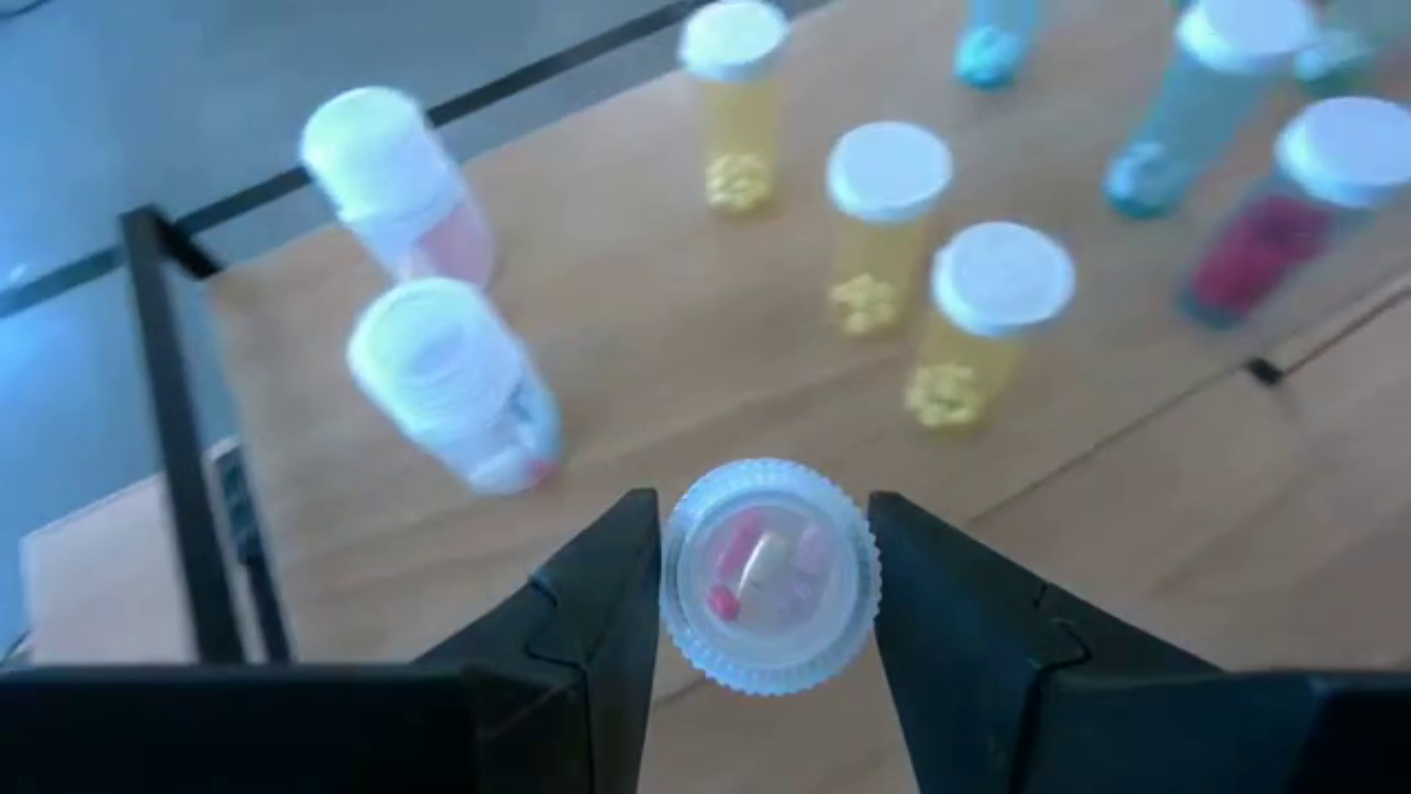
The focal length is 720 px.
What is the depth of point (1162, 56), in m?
0.255
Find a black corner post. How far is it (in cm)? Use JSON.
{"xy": [181, 420], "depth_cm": 18.2}
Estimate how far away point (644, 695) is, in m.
0.086
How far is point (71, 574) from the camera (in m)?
0.353
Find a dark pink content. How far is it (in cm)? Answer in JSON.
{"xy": [1304, 210], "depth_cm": 17.2}
